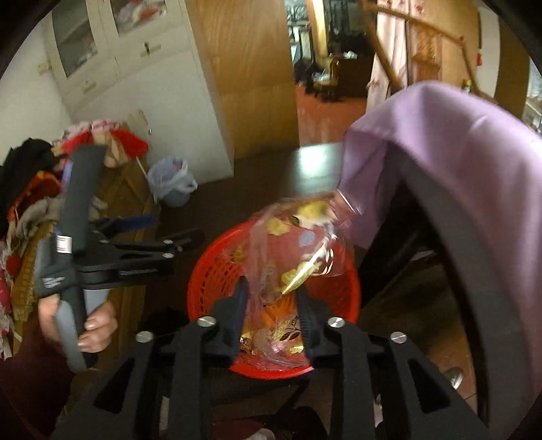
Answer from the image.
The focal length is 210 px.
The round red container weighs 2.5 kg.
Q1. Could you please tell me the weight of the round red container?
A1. The round red container weighs 2.5 kg.

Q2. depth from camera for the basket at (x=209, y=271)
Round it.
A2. Approx. 28 centimetres.

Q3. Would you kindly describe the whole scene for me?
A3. A black gripper reaches towards a crumpled, translucent wrapper with yellow patches, with a round red container beyond it. A table covered with a lilac cloth stands on the right, while a hand holds a black device on the left. Pale cabinets and a doorway can be seen in the background.

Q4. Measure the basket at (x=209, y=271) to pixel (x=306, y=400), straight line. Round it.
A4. Approx. 64 centimetres.

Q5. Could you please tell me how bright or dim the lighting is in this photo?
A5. The lighting is fairly dim overall, with brighter patches towards the back of the room.

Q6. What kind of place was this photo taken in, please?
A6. Indoors, in a cluttered room

